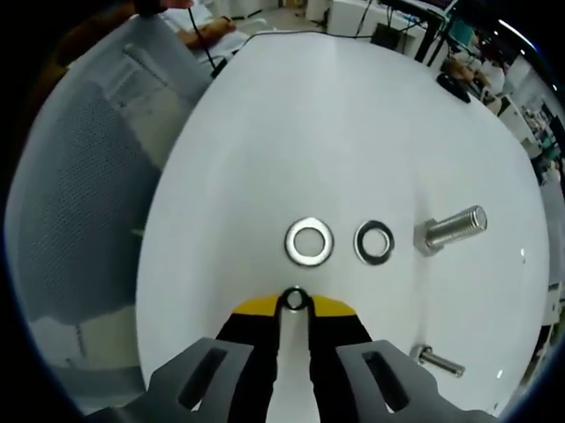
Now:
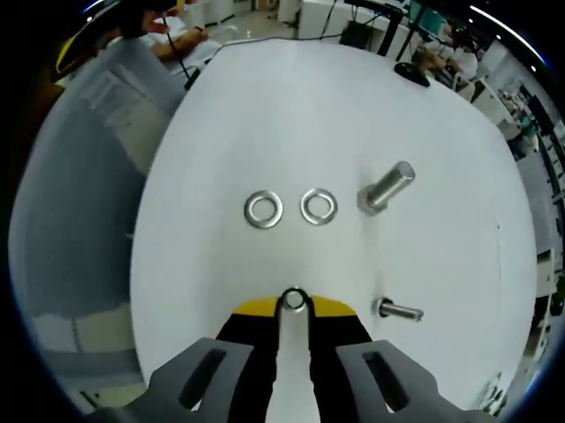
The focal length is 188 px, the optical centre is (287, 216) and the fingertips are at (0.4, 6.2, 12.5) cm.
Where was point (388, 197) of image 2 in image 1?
[451, 240]
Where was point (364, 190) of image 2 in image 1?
[422, 226]
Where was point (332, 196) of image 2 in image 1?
[388, 231]
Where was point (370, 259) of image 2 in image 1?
[418, 305]
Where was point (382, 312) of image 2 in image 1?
[422, 360]
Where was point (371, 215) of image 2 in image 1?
[426, 255]
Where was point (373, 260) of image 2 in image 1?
[421, 306]
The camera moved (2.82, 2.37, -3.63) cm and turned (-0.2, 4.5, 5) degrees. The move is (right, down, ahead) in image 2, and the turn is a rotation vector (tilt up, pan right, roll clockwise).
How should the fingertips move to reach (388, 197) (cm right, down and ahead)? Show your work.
Match in image 1: (451, 240)
Lens distortion: too large to triangulate
Depth ≈ 14.6 cm
Right of the camera ≈ 8.8 cm
Down from the camera ≈ -1.6 cm
From the fingertips = (right, down, depth) − fingertips = (8.8, -1.6, 14.6) − (0.4, 6.2, 12.5) = (8.4, -7.8, 2.1) cm
If I closed now, would that point be between the fingertips? no
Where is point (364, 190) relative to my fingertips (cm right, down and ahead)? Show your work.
Match in image 1: (422, 226)
Lens distortion: too large to triangulate
Depth ≈ 17.5 cm
Right of the camera ≈ 7.6 cm
Down from the camera ≈ -2.5 cm
From the fingertips = (right, down, depth) − fingertips = (7.6, -2.5, 17.5) − (0.4, 6.2, 12.5) = (7.2, -8.7, 5.0) cm
If I closed now, would that point be between the fingertips? no
